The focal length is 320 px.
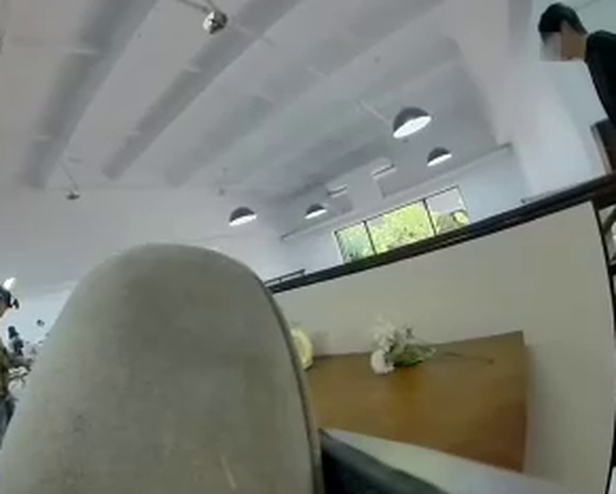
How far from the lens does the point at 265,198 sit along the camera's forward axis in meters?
7.14

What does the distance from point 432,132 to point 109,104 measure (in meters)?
5.61

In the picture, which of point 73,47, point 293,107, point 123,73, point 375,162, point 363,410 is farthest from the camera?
point 375,162

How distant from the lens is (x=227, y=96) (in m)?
4.20

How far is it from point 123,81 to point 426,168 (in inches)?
217.85

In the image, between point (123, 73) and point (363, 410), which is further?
point (123, 73)

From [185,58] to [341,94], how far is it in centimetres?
256.2

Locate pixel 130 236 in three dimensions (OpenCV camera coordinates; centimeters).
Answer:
(-285.1, -22.1, 469.5)

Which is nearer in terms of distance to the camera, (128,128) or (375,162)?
(128,128)

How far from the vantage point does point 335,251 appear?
7412 mm

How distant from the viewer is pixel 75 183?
407.5 cm

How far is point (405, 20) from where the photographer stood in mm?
3980

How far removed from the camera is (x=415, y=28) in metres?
4.14

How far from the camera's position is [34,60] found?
78.93 inches

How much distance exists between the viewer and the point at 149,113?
3793 mm

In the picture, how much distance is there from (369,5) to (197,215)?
13.966ft

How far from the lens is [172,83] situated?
355.1 centimetres

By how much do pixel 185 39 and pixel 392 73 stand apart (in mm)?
3155

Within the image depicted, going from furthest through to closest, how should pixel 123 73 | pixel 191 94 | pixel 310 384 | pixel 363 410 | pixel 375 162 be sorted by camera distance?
pixel 375 162 > pixel 191 94 > pixel 123 73 > pixel 310 384 > pixel 363 410

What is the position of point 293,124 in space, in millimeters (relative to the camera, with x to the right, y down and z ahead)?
(-157, -2006, 5337)

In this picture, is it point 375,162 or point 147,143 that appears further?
point 375,162

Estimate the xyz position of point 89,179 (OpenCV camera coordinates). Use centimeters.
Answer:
(-335.7, -119.9, 426.0)

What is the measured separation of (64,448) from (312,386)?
888mm
